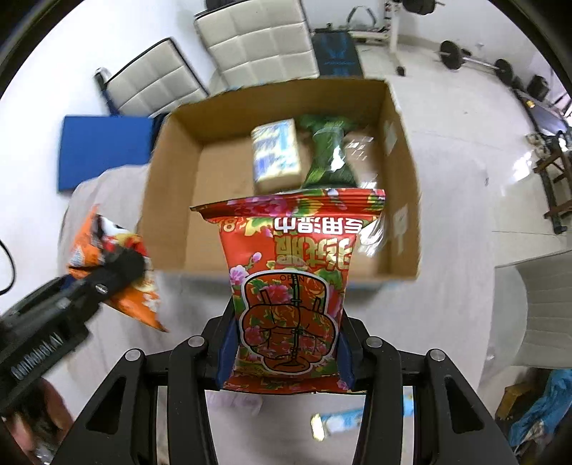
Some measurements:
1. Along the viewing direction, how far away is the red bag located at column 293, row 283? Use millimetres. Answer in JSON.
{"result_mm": 80}
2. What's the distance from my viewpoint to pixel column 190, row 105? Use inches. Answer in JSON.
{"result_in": 12}
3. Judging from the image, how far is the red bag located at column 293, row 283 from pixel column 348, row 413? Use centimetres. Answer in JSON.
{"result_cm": 33}
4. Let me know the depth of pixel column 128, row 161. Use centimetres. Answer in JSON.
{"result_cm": 75}
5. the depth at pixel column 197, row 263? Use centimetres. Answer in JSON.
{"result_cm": 36}
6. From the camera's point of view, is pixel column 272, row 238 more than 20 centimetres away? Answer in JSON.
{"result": false}
